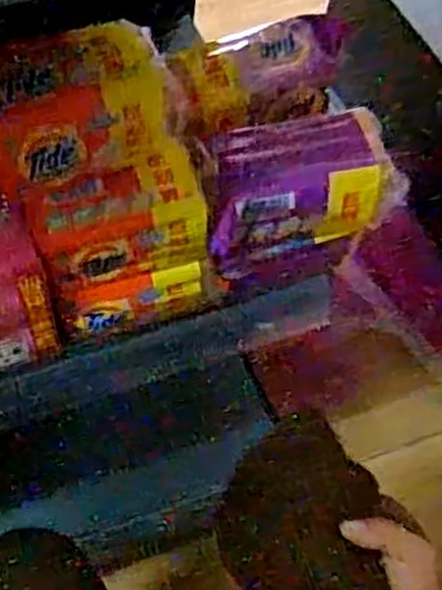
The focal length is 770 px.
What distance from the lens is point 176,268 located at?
541mm

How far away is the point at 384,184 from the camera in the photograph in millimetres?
539

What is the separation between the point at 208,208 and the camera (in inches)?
20.08

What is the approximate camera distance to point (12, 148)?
0.473 m

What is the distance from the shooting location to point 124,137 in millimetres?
481

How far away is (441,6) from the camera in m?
1.010

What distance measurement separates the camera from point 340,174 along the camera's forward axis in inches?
20.29

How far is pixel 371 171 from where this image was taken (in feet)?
1.708
